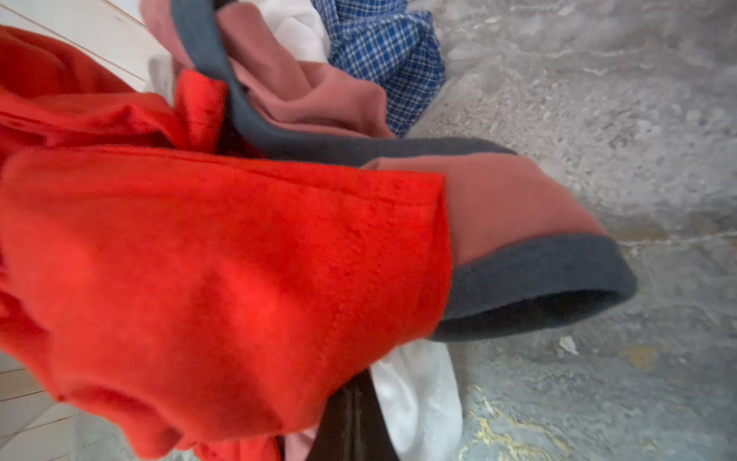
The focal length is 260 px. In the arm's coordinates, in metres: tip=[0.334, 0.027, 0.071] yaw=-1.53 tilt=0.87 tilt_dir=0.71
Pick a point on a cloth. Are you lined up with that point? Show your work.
Cloth: pixel (419, 398)
Where the gripper would land if lowered straight down: (416, 338)
Error right in the image: about 0.005 m
Error up in the image: about -0.024 m
Image right, in the arm's axes = (cos(yaw), sin(yaw)) = (cos(-1.53), sin(-1.53)) = (0.041, -0.999)
Image up, in the arm's axes = (-sin(yaw), cos(yaw)) = (0.999, 0.041)
Move = error right * image right + error up * image up = 0.005 * (0.041, -0.999) + (-0.024) * (0.999, 0.041) = (-0.024, -0.006) m
New position = tip + move = (0.334, 0.027) + (-0.024, -0.006) = (0.310, 0.021) m
Distance to move = sqrt((-0.024)^2 + (-0.006)^2) = 0.025 m
Lined up (within 0.02 m)? 0.025 >= 0.02, so no
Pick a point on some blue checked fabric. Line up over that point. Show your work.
Blue checked fabric: pixel (386, 52)
Where the gripper would land if lowered straight down: (416, 338)
Error right in the image: about 0.003 m
Error up in the image: about 0.148 m
Image right, in the arm's axes = (cos(yaw), sin(yaw)) = (cos(-1.53), sin(-1.53)) = (0.041, -0.999)
Image up, in the arm's axes = (-sin(yaw), cos(yaw)) = (0.999, 0.041)
Move = error right * image right + error up * image up = 0.003 * (0.041, -0.999) + 0.148 * (0.999, 0.041) = (0.148, 0.003) m
New position = tip + move = (0.334, 0.027) + (0.148, 0.003) = (0.482, 0.030) m
Distance to move = sqrt(0.148^2 + 0.003^2) = 0.148 m
Lined up before moving (within 0.02 m)? 0.148 >= 0.02, so no
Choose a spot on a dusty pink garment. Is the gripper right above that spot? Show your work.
Dusty pink garment: pixel (515, 200)
Where the gripper would land if lowered straight down: (416, 338)
Error right in the image: about 0.056 m
Error up in the image: about 0.053 m
Image right, in the arm's axes = (cos(yaw), sin(yaw)) = (cos(-1.53), sin(-1.53)) = (0.041, -0.999)
Image up, in the arm's axes = (-sin(yaw), cos(yaw)) = (0.999, 0.041)
Move = error right * image right + error up * image up = 0.056 * (0.041, -0.999) + 0.053 * (0.999, 0.041) = (0.055, -0.054) m
New position = tip + move = (0.334, 0.027) + (0.055, -0.054) = (0.389, -0.027) m
Distance to move = sqrt(0.055^2 + (-0.054)^2) = 0.077 m
Lined up (within 0.02 m)? 0.077 >= 0.02, so no
